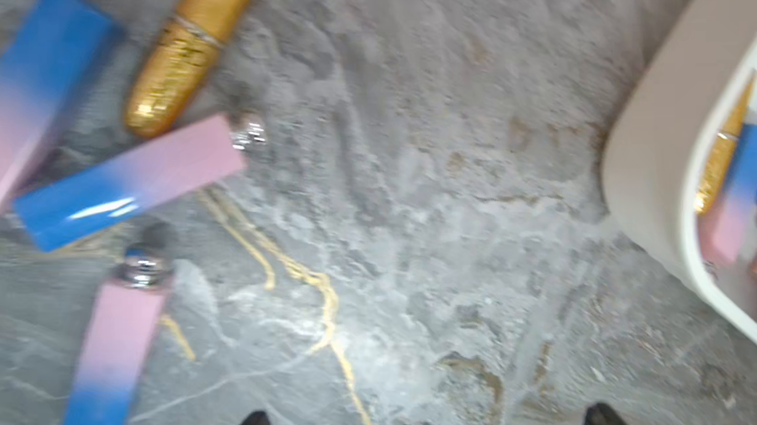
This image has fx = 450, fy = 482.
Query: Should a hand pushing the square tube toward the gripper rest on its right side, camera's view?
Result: no
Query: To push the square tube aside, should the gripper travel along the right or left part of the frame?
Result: left
